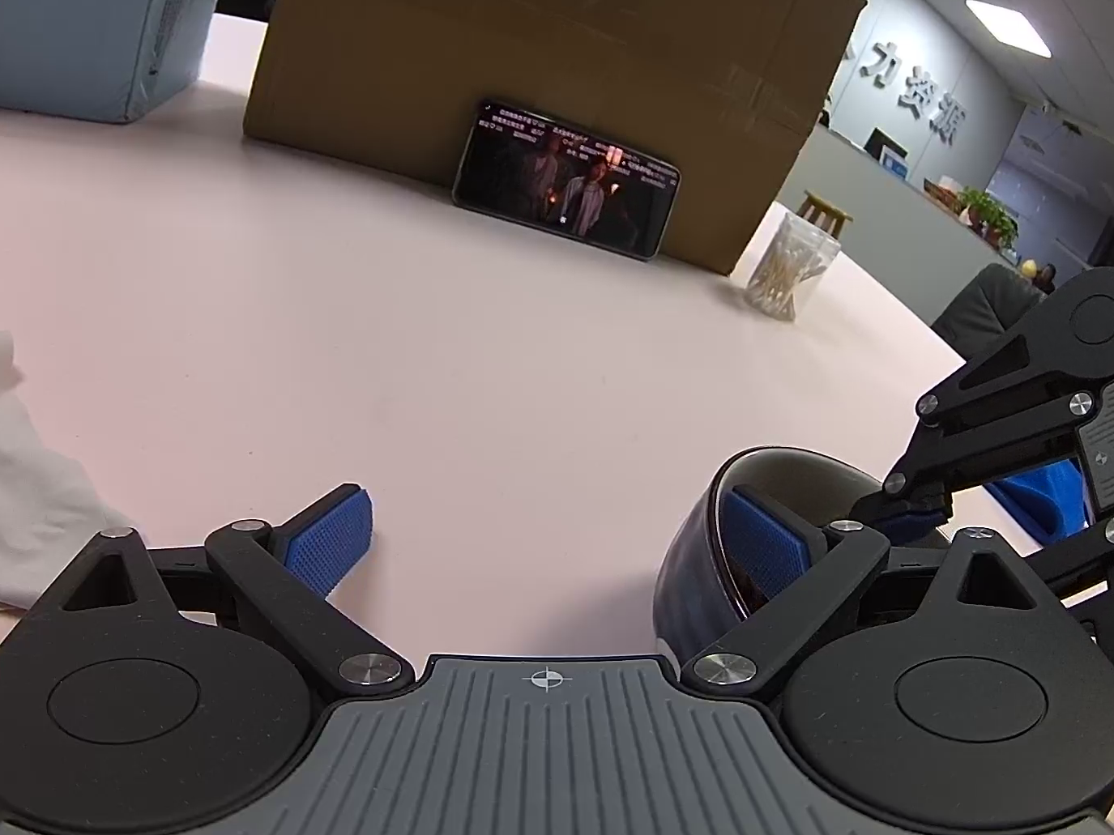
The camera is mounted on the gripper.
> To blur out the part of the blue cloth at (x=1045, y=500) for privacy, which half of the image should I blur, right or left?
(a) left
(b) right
b
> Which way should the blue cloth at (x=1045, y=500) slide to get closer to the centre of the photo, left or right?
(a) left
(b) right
a
